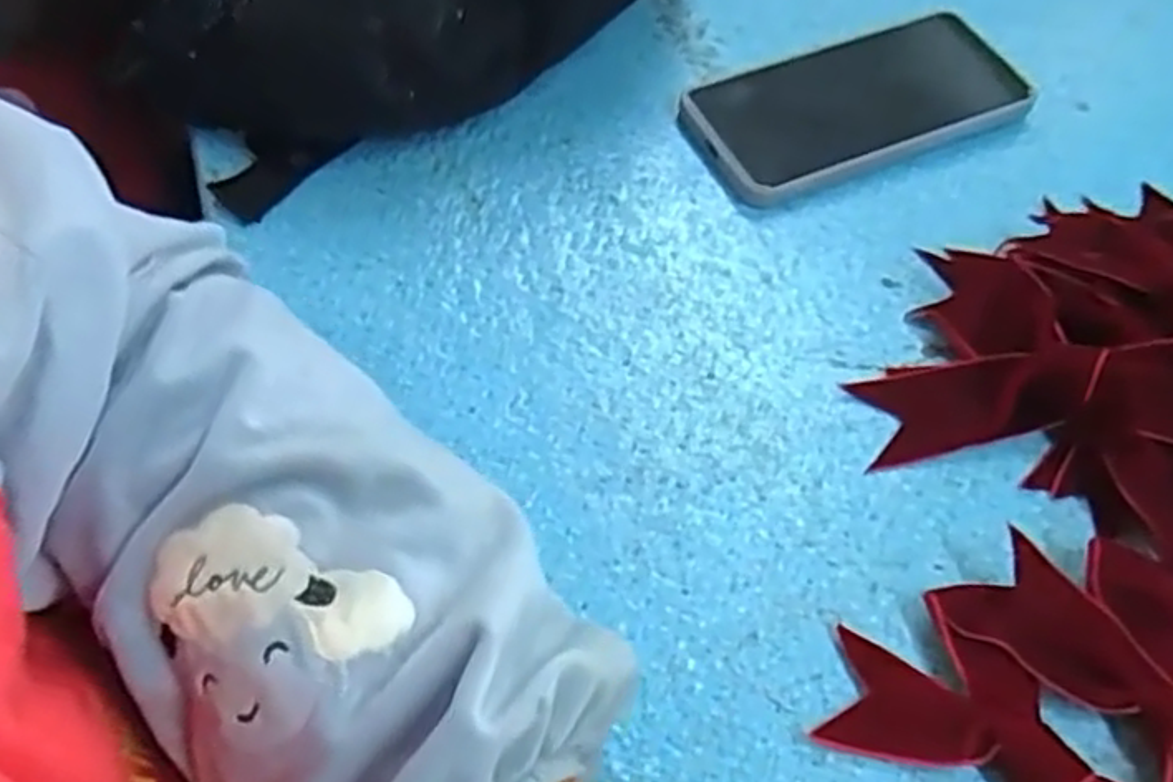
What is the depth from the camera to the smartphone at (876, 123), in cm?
49.2
